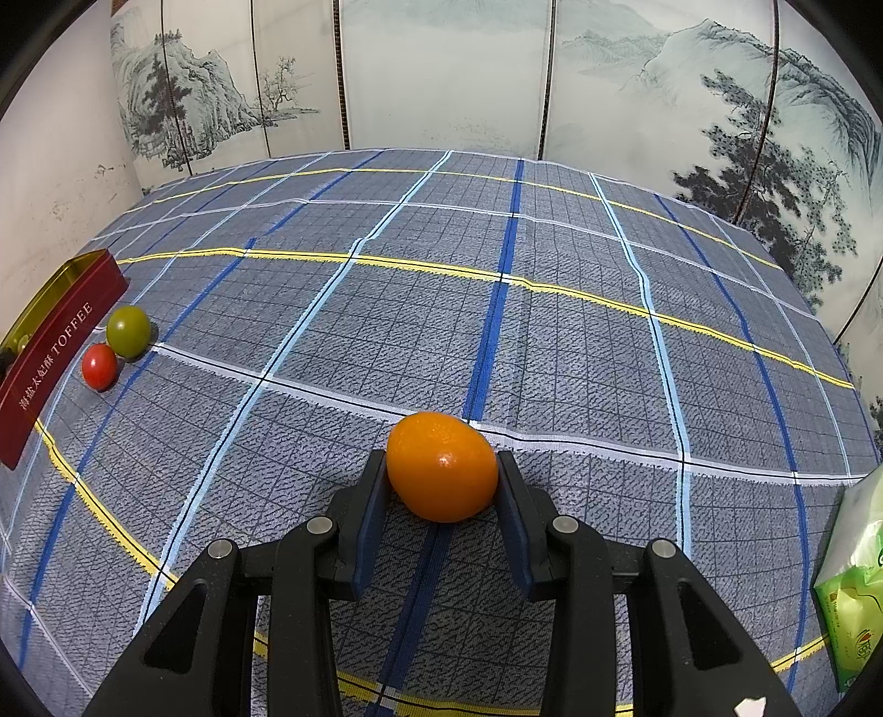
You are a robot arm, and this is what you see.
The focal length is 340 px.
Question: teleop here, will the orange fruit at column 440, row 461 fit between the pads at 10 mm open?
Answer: Nope

